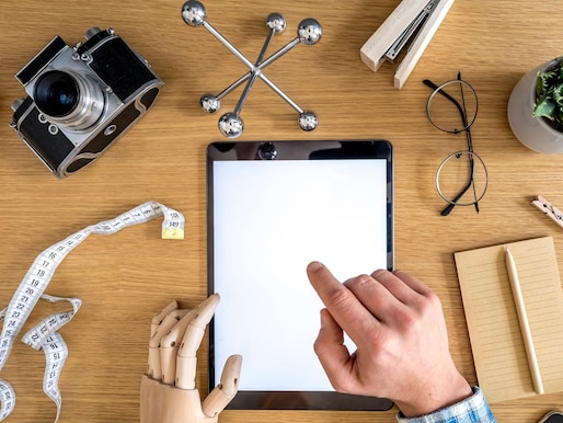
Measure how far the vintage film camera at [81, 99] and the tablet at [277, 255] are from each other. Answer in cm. 21.6 cm
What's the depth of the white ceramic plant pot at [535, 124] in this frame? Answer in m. 0.523 m
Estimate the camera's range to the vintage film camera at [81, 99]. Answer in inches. 19.9 in
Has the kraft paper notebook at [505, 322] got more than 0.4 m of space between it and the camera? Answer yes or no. yes
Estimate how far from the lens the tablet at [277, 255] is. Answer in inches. 22.6 in
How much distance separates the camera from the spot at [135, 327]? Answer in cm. 58.3 cm
